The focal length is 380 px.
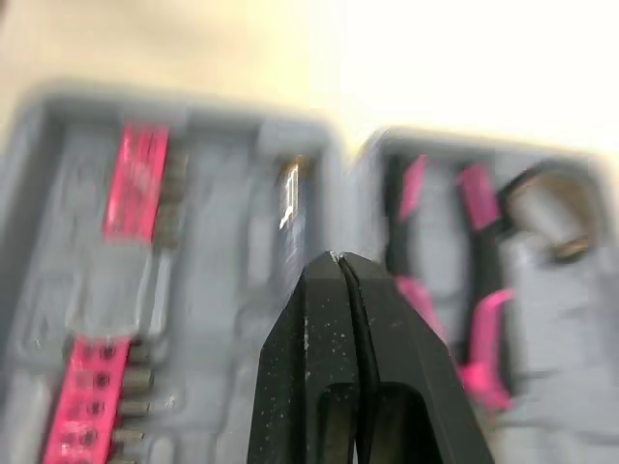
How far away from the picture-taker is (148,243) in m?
0.13

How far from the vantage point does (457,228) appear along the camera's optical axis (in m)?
0.16

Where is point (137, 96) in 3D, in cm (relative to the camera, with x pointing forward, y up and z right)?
(14.1, 5.2, -6.5)

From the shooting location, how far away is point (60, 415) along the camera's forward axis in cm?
10.5

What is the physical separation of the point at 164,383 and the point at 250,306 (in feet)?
0.12

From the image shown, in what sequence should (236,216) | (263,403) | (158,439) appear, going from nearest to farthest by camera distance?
(263,403) → (158,439) → (236,216)

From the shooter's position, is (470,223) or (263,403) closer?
(263,403)

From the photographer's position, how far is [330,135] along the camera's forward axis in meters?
0.15

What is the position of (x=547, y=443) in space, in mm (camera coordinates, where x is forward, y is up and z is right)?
(134, -75, 85)

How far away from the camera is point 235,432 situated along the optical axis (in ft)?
0.37

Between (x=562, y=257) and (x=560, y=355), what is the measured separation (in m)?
0.04

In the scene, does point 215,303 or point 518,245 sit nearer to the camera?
point 215,303

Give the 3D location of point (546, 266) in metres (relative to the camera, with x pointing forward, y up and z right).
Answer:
(0.161, -0.014, 0.101)

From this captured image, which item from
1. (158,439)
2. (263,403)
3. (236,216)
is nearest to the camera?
(263,403)

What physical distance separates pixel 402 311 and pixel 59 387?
10.4 centimetres

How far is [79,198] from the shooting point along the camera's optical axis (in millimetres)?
136

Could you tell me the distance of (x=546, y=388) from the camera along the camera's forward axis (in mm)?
141

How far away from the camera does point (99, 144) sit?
145 millimetres

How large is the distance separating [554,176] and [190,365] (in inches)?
6.88

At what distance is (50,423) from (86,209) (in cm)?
7.0

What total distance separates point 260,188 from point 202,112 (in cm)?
3.6

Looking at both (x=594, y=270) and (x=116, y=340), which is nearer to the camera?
(x=116, y=340)

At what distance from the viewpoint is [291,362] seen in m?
0.06
